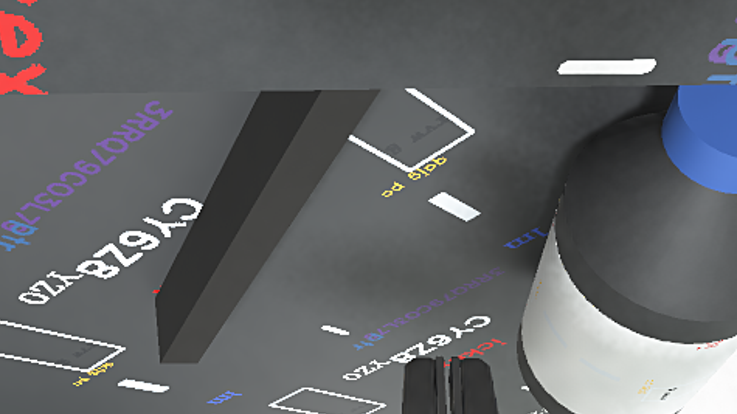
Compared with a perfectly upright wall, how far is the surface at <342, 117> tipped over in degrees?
90°.

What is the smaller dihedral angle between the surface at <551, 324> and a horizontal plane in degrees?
78°.

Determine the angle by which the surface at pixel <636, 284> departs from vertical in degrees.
33°.

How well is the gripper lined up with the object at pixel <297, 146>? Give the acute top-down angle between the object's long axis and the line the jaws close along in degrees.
64°.

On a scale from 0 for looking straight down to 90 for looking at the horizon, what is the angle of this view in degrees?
59°.

